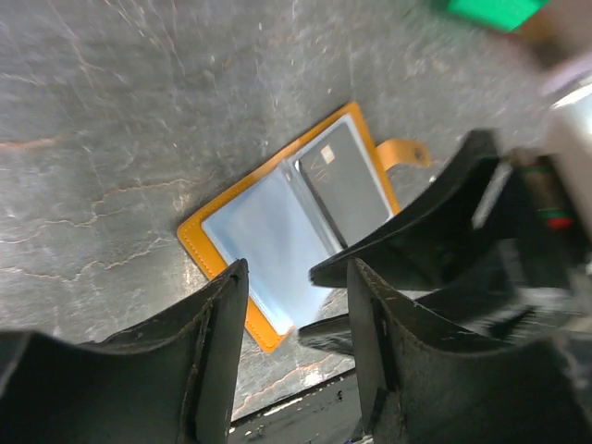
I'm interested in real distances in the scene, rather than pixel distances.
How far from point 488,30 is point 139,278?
390 millimetres

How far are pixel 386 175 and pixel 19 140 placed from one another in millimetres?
235

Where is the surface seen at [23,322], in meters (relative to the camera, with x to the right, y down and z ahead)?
(-0.132, 0.047, 0.170)

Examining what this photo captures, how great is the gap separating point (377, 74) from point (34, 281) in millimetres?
259

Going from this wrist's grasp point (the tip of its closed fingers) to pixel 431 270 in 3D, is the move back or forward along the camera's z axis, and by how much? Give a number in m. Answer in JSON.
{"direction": "forward", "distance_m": 0.045}

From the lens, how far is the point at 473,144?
14.9 centimetres

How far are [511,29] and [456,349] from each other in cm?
37.4

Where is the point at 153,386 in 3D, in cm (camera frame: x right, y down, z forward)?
(-2.2, 2.4, 5.3)

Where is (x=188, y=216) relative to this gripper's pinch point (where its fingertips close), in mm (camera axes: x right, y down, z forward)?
(-63, -23, 60)

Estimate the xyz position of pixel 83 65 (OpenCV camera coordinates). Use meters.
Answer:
(-0.105, -0.076, 0.173)

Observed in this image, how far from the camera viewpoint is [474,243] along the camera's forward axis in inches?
6.58

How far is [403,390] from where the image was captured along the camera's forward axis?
68mm

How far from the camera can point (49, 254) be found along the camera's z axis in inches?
6.79

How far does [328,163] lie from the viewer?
25.1cm

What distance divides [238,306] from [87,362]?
8.0cm

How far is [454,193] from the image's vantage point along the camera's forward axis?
154mm

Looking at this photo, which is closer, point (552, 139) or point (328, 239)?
point (328, 239)

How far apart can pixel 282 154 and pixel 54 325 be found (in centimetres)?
15.8

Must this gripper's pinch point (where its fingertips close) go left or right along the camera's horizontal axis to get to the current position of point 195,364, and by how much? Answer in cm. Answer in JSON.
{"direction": "left", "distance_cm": 2.0}

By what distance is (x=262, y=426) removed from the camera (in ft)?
0.83

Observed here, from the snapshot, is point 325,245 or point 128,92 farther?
point 325,245

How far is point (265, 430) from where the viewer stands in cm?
25.4

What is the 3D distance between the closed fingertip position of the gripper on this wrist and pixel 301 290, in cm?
10.5

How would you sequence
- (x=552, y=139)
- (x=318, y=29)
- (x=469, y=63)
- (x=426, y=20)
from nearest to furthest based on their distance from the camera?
(x=318, y=29) → (x=426, y=20) → (x=469, y=63) → (x=552, y=139)

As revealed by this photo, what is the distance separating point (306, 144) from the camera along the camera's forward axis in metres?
0.24

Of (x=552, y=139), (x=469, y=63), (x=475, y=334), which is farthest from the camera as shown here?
(x=552, y=139)

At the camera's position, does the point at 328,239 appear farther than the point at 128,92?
Yes
